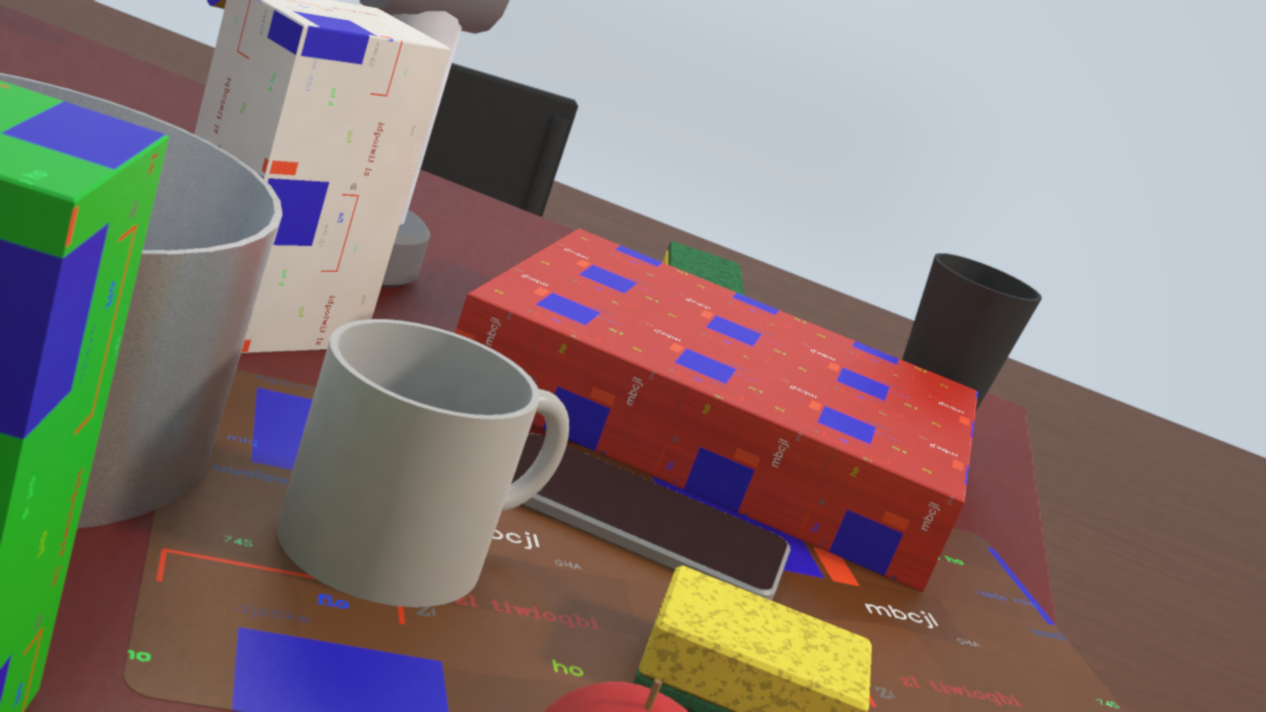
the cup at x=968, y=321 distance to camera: 94.2 cm
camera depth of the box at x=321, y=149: 72.6 cm
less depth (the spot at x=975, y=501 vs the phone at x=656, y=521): The phone at x=656, y=521
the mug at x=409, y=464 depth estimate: 55.9 cm
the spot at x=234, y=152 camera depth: 72.5 cm
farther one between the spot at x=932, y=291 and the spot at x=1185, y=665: The spot at x=1185, y=665
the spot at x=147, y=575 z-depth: 54.5 cm
